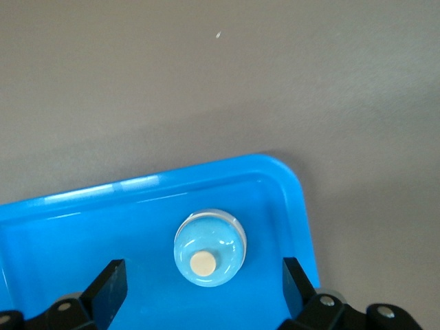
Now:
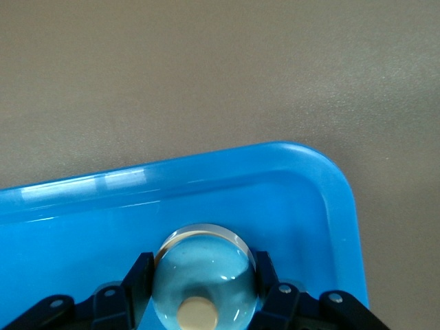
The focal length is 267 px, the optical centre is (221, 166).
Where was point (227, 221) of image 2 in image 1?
[225, 206]
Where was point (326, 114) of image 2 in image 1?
[289, 133]
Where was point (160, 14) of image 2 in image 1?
[176, 68]
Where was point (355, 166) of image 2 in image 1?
[309, 168]
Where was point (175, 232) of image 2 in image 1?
[190, 214]
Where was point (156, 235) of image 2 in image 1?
[177, 217]
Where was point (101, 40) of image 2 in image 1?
[137, 86]
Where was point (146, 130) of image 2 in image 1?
[169, 146]
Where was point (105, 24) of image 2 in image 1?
[140, 75]
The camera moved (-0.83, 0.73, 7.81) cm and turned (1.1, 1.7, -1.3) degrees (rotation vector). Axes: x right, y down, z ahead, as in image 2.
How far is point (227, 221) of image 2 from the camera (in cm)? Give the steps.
Same point in image 1: (225, 206)
Lens distortion: small
With the camera's turn undone = (225, 206) rotated by (-1.1, -1.7, 1.3) degrees = (216, 211)
Shift in x = 216 - 227 = -11 px
Pixels from centre = 216 - 221 = -5 px
Depth = (focal length * move right - pixels from centre * move ahead) / shift = (267 * (-0.83) - (-5) * 7.81) / (-11) = (-221.61 - (-39.05)) / (-11) = -182.56 / (-11) = 16.6 cm
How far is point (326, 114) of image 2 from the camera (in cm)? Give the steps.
Same point in image 1: (289, 133)
Lens distortion: small
With the camera's turn undone = (289, 133) rotated by (-1.1, -1.7, 1.3) degrees = (281, 140)
Shift in x = 281 - 326 = -45 px
Pixels from centre = 281 - 221 = 60 px
Depth = (focal length * move right - pixels from centre * move ahead) / shift = (267 * (-0.83) - 60 * 7.81) / (-45) = (-221.61 - 468.6) / (-45) = -690.21 / (-45) = 15.3 cm
